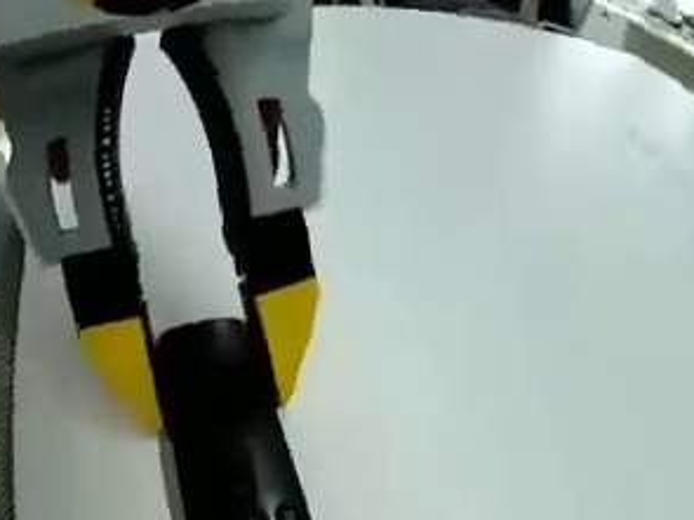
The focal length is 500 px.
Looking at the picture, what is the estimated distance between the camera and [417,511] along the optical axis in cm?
15.2

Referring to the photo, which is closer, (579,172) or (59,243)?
(59,243)

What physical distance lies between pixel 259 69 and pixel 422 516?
0.499ft

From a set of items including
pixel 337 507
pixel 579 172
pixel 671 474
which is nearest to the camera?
pixel 337 507

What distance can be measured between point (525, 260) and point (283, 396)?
6.39 inches

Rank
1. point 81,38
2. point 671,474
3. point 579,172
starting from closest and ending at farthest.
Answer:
point 81,38 → point 671,474 → point 579,172

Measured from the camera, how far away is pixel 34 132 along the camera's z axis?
12.2 centimetres

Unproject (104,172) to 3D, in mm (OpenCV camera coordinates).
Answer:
(-71, -29, 137)

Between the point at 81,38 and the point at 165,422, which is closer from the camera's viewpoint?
the point at 81,38

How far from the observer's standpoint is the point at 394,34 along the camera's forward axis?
24.37 inches

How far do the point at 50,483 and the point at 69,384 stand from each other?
0.04 metres

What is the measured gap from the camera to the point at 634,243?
0.30 meters

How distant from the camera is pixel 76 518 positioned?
0.13 meters

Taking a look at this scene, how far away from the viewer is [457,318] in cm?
22.4

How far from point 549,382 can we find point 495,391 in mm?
29

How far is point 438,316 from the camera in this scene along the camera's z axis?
0.734 ft

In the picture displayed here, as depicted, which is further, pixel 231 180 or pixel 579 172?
pixel 579 172

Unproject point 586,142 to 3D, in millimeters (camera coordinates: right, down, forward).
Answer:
(226, -120, 423)

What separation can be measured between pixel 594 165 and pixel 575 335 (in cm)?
22.1

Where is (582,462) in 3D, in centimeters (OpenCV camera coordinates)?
(9.8, 7.5, 17.4)

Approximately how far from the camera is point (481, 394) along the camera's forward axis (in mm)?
194

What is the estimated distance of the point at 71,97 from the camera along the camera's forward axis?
0.406 ft

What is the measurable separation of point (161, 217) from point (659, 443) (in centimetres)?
27.7
